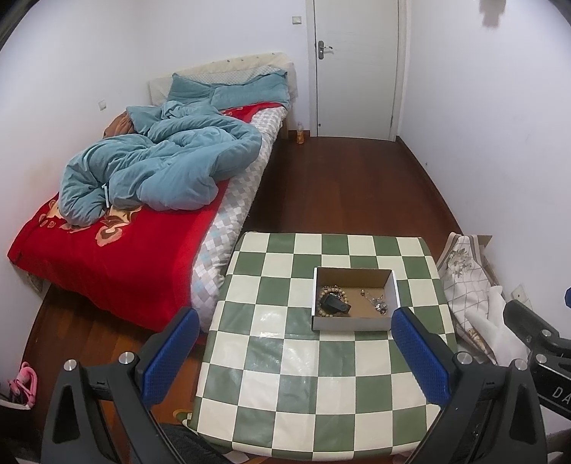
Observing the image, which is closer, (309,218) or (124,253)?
(124,253)

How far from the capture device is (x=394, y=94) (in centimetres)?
186.2

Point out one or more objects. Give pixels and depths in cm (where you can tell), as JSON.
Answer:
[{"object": "checkered table", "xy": [292, 381], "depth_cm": 38.9}, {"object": "open cardboard box", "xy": [354, 300]}]

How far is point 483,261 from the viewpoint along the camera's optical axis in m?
0.799

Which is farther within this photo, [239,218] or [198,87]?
[198,87]

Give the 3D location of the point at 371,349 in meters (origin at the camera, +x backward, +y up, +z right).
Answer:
(-0.422, -0.245, 0.179)

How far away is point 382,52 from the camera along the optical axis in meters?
1.577

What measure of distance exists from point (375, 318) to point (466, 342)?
589 mm

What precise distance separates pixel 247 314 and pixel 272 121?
1.320 m

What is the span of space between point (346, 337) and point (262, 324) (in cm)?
18.6

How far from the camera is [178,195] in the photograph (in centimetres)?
66.0

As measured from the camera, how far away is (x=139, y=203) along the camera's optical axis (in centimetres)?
78.2

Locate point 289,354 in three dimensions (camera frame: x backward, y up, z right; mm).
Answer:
(-432, -250, 7)

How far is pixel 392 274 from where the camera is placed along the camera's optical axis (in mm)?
476

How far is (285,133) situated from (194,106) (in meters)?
1.062

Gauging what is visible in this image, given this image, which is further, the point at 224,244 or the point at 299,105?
the point at 299,105

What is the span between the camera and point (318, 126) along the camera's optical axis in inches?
89.07

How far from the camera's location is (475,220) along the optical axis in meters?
0.973
